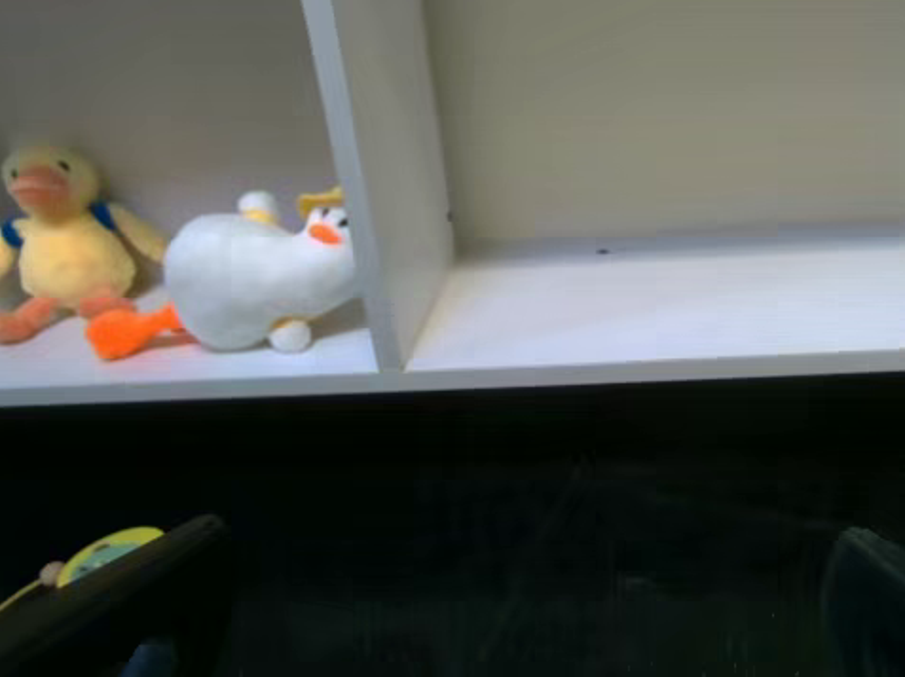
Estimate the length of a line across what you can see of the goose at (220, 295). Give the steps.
Real size ≈ 7.4 cm
Edge pixels: (217, 215), (223, 349)
Size in the image = √((223 - 217)² + (349 - 215)²) = 134 px
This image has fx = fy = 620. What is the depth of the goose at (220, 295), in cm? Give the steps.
Distance from the camera = focal length · real size / size in the image = 620 · 7.4 / 134 = 34.2 cm
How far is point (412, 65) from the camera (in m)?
0.373
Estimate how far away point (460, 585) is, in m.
0.305
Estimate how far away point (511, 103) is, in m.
0.429
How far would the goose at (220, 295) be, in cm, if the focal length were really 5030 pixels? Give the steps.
Distance from the camera = focal length · real size / size in the image = 5030 · 7.4 / 134 = 277.8 cm
